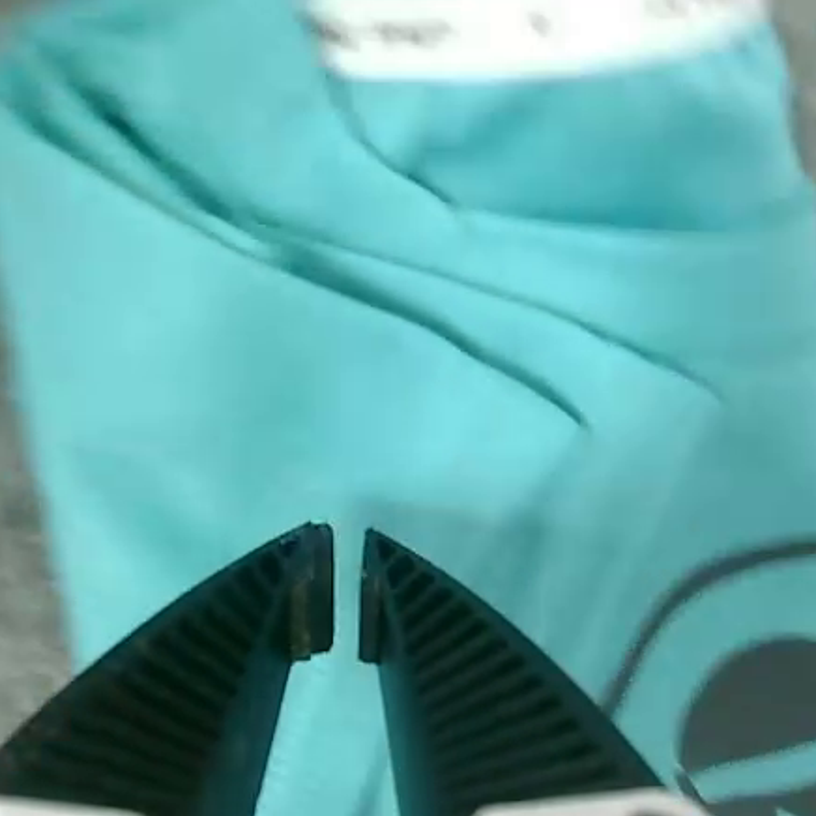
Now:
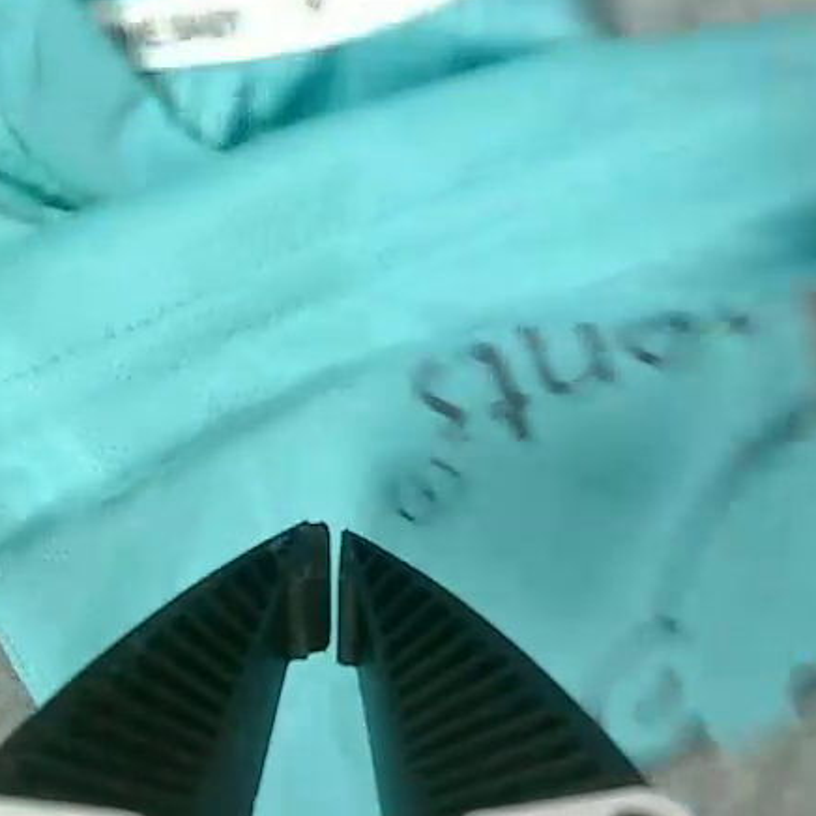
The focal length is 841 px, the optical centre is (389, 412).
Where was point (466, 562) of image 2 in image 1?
out of view
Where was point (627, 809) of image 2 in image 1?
on the gripper
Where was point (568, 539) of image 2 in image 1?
hidden
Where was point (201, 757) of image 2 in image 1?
on the gripper
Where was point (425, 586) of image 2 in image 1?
on the gripper
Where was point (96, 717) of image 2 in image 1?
on the gripper
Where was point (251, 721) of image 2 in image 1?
on the gripper
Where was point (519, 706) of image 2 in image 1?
on the gripper
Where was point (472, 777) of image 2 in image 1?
on the gripper
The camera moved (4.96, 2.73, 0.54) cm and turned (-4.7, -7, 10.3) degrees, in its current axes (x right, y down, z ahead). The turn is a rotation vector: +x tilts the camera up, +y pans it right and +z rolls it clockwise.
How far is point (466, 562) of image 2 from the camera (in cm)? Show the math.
Match in image 1: out of view, so can't triangulate
Depth by eye: about 14.9 cm
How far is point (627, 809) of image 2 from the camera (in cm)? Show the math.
Match in image 1: it moves with the camera, so can't triangulate
Depth by eye: about 7.5 cm
